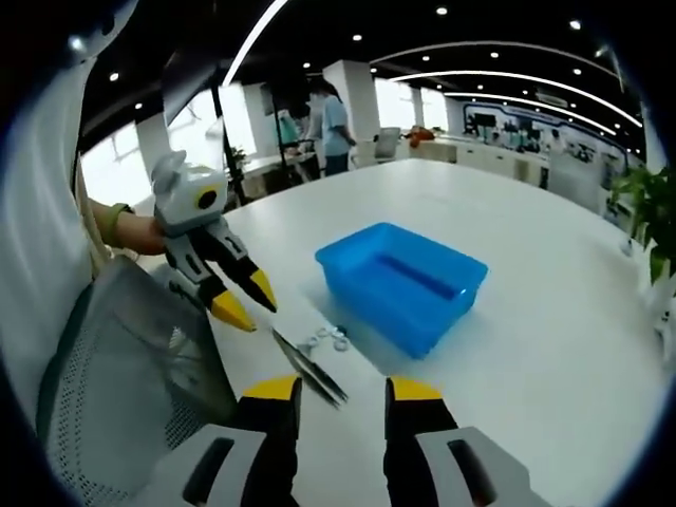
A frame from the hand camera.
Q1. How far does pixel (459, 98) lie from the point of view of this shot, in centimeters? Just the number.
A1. 411.3

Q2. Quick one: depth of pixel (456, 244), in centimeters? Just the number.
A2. 34.0

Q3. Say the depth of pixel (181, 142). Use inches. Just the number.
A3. 100.8

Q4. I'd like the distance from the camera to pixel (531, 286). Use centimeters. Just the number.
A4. 22.9

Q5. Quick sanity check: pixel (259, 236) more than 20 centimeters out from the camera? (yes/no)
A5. Yes

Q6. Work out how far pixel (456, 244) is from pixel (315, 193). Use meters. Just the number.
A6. 0.475

